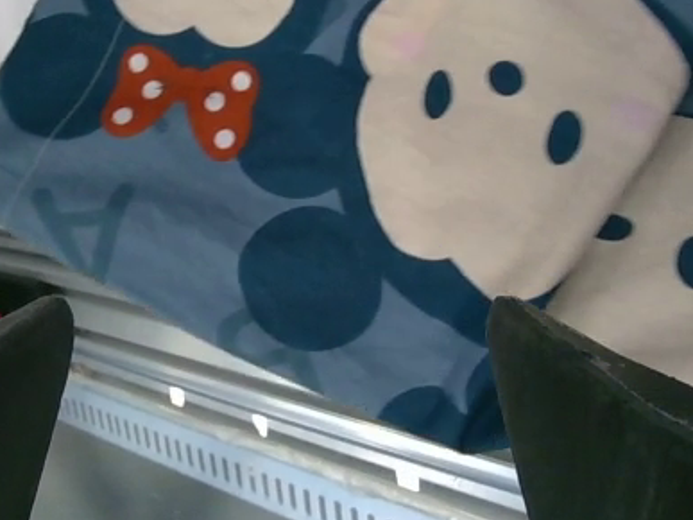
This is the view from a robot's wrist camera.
The distance from the camera to the spot at column 131, row 485 comes out to 529 mm.
The straight-line distance between the spot at column 489, row 260 and the spot at column 425, row 434 is 89 mm.
The depth of the spot at column 427, row 284 is 323 mm.
The spot at column 267, row 4 lies at a distance from the spot at column 131, row 485 of about 375 mm.
The straight-line distance between the spot at column 427, row 284 and the spot at column 448, row 287 is 11 mm.
Seen from the camera, the spot at column 425, row 434 lies at a depth of 335 mm.
From the lens, the spot at column 405, row 422 is about 337 mm away.
The z-distance from the camera to the spot at column 267, row 4 is 329 mm.
